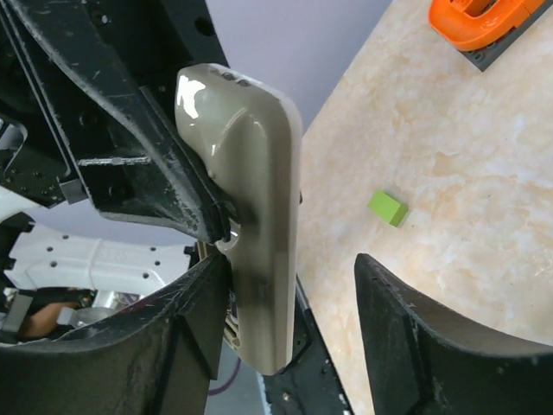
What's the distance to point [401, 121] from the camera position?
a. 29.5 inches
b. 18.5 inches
b
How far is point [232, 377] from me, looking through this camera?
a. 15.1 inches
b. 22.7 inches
b
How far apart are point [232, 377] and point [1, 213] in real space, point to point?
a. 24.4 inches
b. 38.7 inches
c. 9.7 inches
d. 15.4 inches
d
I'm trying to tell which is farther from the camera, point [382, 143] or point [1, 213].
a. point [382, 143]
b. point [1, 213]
a
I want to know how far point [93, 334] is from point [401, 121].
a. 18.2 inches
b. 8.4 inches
a
